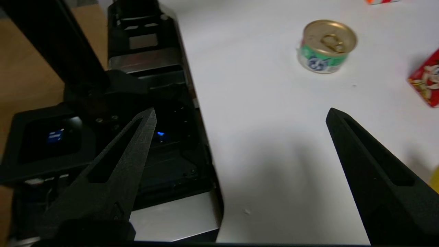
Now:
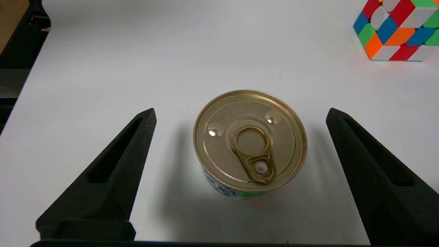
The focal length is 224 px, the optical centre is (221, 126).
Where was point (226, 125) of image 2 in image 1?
[316, 31]
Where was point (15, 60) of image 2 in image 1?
[118, 49]
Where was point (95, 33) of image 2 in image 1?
[203, 10]
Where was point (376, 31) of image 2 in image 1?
out of view
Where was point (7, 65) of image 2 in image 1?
[115, 53]
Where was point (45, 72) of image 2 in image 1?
[190, 34]
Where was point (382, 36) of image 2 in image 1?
out of view
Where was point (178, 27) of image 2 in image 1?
out of view
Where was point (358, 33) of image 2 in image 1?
out of view
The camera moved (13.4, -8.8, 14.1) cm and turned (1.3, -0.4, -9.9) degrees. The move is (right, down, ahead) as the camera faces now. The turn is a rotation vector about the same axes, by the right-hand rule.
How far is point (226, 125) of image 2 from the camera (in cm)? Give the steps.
In image 1: (316, 31)
Lens distortion: small
With the camera's turn undone = (316, 31) rotated by (-1.3, 0.4, 9.9) degrees = (331, 54)
Shift in x = 331 − 226 = 105 px
Pixels from centre = 331 − 221 = 110 px
Depth = (focal length × move right − pixels from centre × move ahead) ÷ shift = (224 × 13.4 − 110 × 14.1) ÷ 105 = (3001.6 − 1551) ÷ 105 = 1450.6 ÷ 105 = 13.8 cm
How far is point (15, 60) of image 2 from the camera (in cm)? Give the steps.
In image 1: (118, 49)
Lens distortion: small
With the camera's turn undone = (118, 49) rotated by (-1.3, 0.4, 9.9) degrees = (135, 39)
Shift in x = 135 − 15 = 120 px
Pixels from centre = 135 − 221 = -86 px
Depth = (focal length × move right − pixels from centre × move ahead) ÷ shift = (224 × 13.4 − (-86) × 14.1) ÷ 120 = (3001.6 − (-1212.6)) ÷ 120 = 4214.2 ÷ 120 = 35.1 cm
